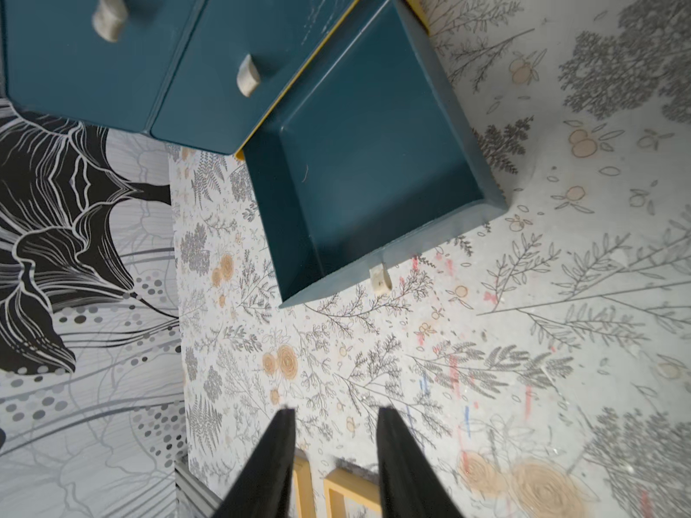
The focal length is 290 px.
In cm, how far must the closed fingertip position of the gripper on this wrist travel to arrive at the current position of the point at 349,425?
22.7

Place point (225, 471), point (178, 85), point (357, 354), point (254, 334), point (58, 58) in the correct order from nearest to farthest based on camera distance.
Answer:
point (58, 58), point (178, 85), point (357, 354), point (254, 334), point (225, 471)

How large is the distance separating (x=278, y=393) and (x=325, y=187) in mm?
250

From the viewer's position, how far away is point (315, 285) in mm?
225

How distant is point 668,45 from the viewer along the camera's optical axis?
152 millimetres

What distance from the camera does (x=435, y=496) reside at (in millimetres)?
61

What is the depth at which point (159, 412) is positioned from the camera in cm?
61.2

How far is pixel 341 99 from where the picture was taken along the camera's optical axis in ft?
0.94

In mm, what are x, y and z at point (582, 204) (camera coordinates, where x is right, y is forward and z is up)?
(139, 175, 30)

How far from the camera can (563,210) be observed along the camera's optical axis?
0.18 metres

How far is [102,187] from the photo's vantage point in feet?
1.85

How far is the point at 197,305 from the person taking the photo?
20.87 inches

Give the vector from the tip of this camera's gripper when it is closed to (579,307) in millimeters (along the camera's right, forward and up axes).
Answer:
(141, 82, 24)

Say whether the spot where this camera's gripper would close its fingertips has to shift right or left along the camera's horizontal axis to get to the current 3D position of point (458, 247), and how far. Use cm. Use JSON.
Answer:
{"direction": "right", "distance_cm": 8.7}

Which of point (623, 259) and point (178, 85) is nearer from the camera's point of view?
point (623, 259)

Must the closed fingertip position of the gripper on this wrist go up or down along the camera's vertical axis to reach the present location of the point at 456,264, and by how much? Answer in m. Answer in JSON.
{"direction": "up", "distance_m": 0.047}

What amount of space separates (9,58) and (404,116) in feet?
0.82

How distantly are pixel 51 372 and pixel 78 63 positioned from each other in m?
0.57

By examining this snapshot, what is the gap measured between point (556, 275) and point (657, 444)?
0.09 meters

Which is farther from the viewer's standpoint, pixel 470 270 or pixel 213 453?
pixel 213 453

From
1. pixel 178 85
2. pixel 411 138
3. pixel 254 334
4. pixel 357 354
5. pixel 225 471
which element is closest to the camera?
pixel 178 85

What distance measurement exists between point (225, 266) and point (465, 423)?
1.247ft

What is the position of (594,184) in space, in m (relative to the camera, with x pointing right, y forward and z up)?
(0.142, 0.171, 0.040)

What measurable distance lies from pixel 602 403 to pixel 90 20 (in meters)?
0.34

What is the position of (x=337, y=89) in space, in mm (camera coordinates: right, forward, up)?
(-9, 289, 158)

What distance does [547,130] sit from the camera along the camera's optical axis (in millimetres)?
184

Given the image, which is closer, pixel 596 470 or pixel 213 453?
pixel 596 470
